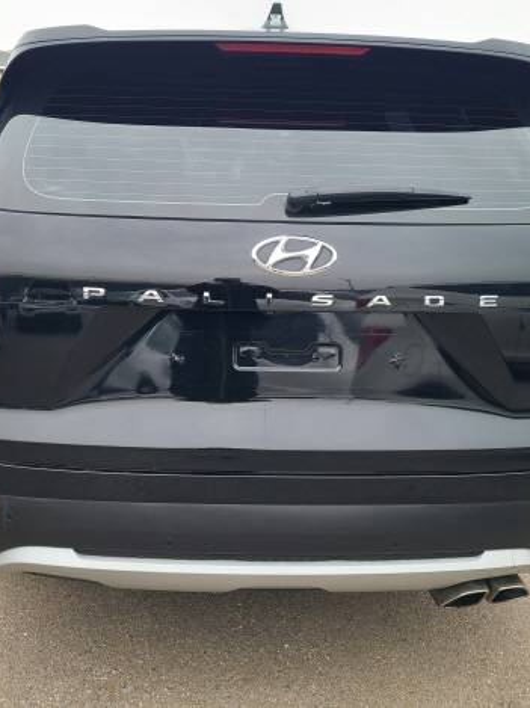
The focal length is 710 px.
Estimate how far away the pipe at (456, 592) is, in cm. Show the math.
Endpoints: (433, 601), (490, 590)
Actual span ≈ 14.7 cm
Span in the image = √((490 − 433)² + (601 − 590)²) = 58 px
Depth = focal length × actual span ÷ span in the image = 710 × 14.7 ÷ 58 = 179.9 cm
